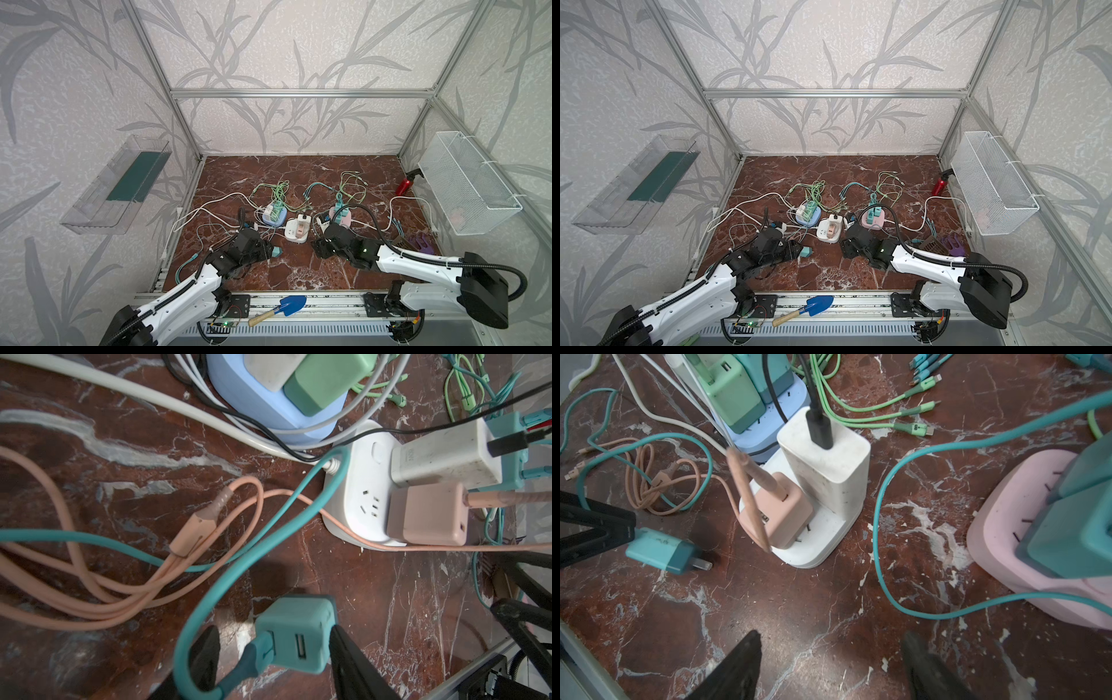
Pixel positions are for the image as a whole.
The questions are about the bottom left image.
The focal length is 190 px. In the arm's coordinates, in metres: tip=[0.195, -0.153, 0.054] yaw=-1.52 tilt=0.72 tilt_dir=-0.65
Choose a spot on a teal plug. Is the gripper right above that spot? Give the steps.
Teal plug: pixel (295, 635)
Where the gripper would land: (261, 627)
Error right in the image ≈ 0.014 m
Error up in the image ≈ -0.002 m
Image right, in the arm's axes = (cos(yaw), sin(yaw)) = (cos(-1.52), sin(-1.52)) = (0.051, -0.999)
Image up, in the arm's axes = (-sin(yaw), cos(yaw)) = (0.999, 0.051)
Move = error right * image right + error up * image up = 0.014 * (0.051, -0.999) + (-0.002) * (0.999, 0.051) = (-0.001, -0.014) m
Goal = tip + move = (0.195, -0.153) + (-0.001, -0.014) = (0.194, -0.167) m
Length of the move = sqrt((-0.001)^2 + (-0.014)^2) = 0.014 m
Lined up (within 0.02 m)? 0.014 < 0.02, so yes
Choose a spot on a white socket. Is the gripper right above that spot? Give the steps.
White socket: pixel (358, 494)
Where the gripper would land: (261, 627)
Error right in the image ≈ 0.087 m
Error up in the image ≈ 0.078 m
Image right, in the arm's axes = (cos(yaw), sin(yaw)) = (cos(-1.52), sin(-1.52)) = (0.051, -0.999)
Image up, in the arm's axes = (-sin(yaw), cos(yaw)) = (0.999, 0.051)
Move = error right * image right + error up * image up = 0.087 * (0.051, -0.999) + 0.078 * (0.999, 0.051) = (0.082, -0.083) m
Goal = tip + move = (0.195, -0.153) + (0.082, -0.083) = (0.277, -0.236) m
Length of the move = sqrt(0.082^2 + (-0.083)^2) = 0.117 m
Lined up (within 0.02 m)? 0.117 >= 0.02, so no
